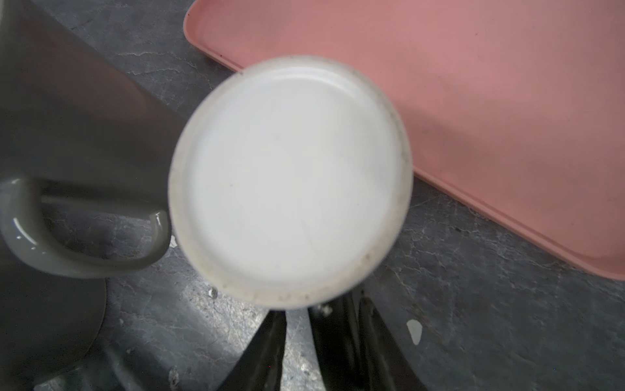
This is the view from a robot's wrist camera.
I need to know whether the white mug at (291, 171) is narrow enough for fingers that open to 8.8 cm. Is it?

Yes.

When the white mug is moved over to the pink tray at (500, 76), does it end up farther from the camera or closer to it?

Farther.

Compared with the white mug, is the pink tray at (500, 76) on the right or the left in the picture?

Right.

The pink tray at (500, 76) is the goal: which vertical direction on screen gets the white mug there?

Up.

